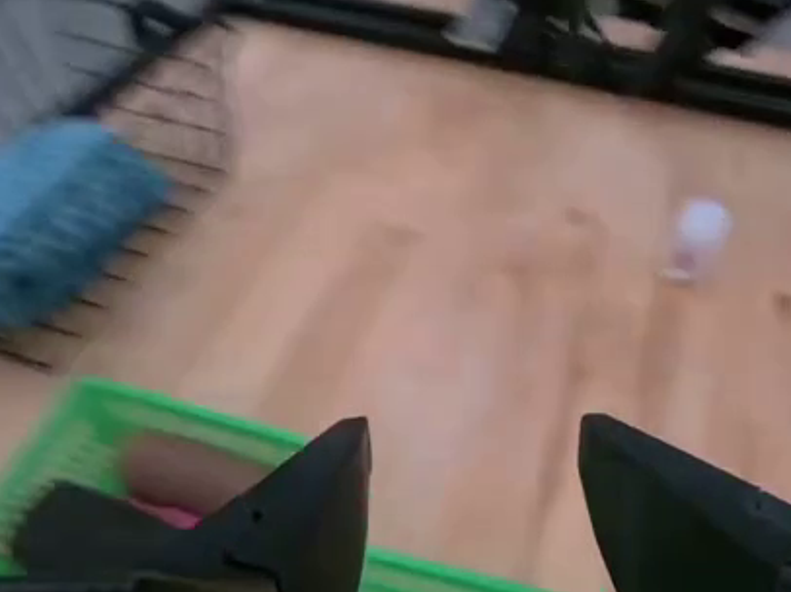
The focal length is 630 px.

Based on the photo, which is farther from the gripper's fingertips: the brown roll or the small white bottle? the small white bottle
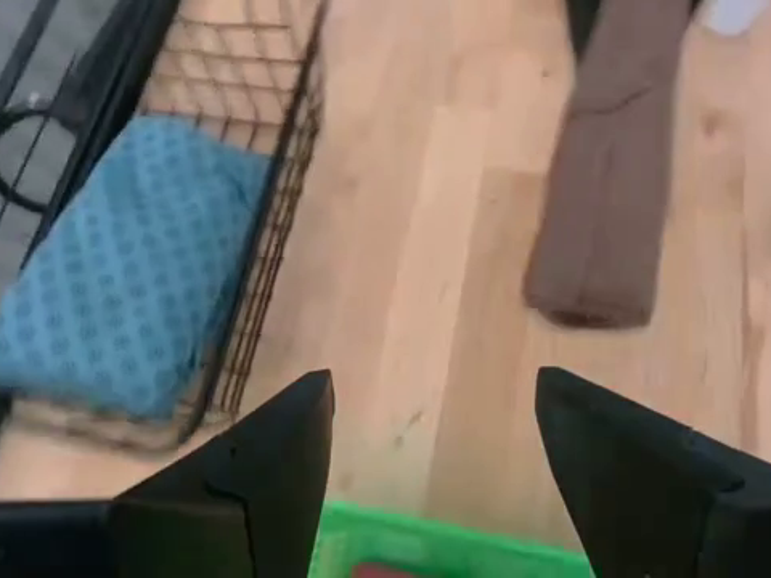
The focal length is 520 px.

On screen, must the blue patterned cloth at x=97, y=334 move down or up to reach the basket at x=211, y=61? up
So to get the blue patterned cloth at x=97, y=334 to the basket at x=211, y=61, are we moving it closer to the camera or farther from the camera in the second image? farther
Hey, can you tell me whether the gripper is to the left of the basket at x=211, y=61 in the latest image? nope
